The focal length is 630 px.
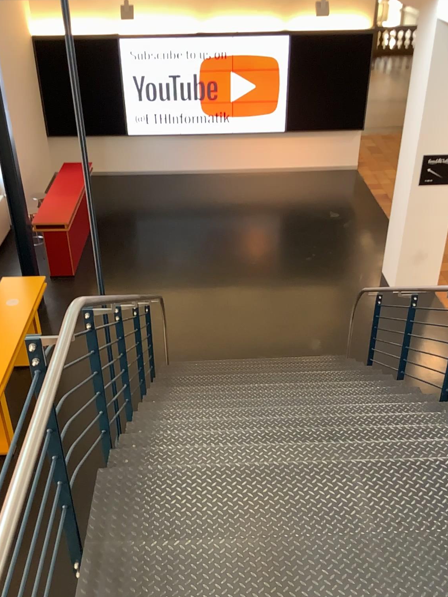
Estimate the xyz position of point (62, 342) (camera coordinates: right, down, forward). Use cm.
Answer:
(-49, 13, 189)

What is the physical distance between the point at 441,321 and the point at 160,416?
239cm

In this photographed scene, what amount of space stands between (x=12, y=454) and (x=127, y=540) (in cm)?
105

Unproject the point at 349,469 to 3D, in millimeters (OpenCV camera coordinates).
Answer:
(572, 780, 2879)

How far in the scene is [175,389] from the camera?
4.57 metres

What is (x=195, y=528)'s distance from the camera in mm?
2541

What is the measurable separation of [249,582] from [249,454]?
753mm

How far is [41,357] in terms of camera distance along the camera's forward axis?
74.1 inches

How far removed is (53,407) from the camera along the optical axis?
2391mm

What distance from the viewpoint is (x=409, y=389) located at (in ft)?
15.9

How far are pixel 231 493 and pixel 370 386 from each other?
8.04ft

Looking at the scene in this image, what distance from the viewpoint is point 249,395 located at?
442 centimetres

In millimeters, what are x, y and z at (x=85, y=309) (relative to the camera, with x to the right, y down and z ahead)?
(-631, 52, 2865)

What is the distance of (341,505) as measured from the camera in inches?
105

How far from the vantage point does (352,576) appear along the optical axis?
93.3 inches

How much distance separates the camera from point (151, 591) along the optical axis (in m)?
2.31
